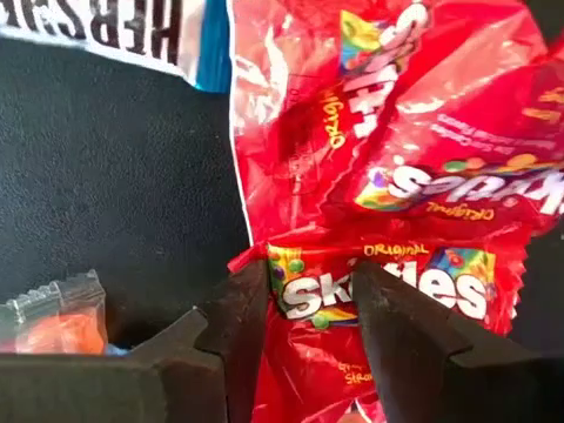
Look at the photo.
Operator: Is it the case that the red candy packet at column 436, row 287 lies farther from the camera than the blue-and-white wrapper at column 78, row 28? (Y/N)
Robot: Y
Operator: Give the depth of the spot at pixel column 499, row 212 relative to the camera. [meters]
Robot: 0.099 m
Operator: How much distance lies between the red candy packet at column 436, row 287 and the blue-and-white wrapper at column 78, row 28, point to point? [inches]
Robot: 4.1 in
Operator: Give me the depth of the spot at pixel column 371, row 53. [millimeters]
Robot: 80 mm
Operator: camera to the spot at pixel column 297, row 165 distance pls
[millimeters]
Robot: 92 mm
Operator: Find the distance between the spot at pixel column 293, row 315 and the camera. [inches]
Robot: 4.1 in
